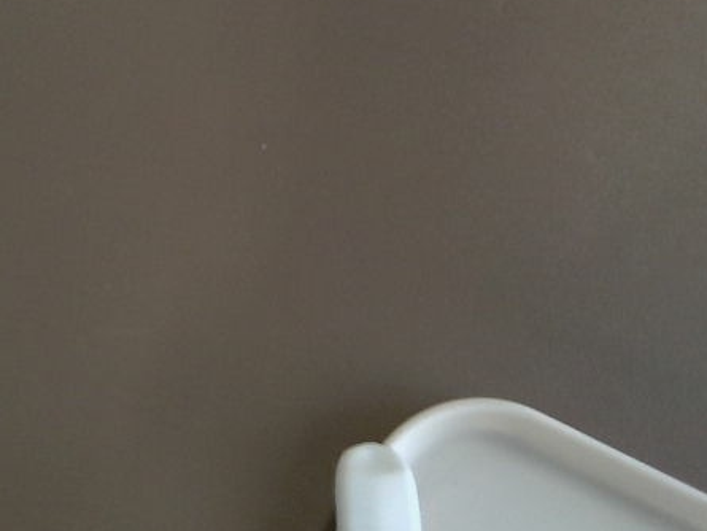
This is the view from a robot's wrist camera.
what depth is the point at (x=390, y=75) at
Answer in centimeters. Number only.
23.6
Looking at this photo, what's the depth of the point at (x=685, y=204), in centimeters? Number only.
22.3
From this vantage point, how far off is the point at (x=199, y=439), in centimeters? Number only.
21.3
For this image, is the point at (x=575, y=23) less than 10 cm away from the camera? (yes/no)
No
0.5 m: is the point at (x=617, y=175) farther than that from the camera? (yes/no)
No
